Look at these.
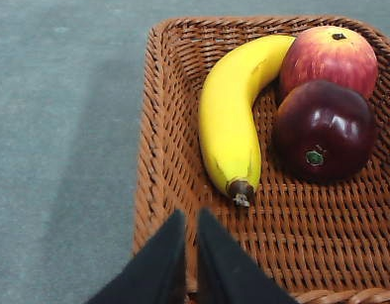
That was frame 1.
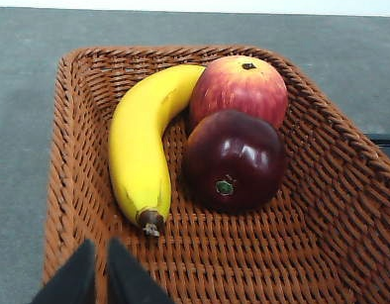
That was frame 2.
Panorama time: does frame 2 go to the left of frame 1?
No

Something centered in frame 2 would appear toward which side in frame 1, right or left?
Right

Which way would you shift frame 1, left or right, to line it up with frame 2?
Left

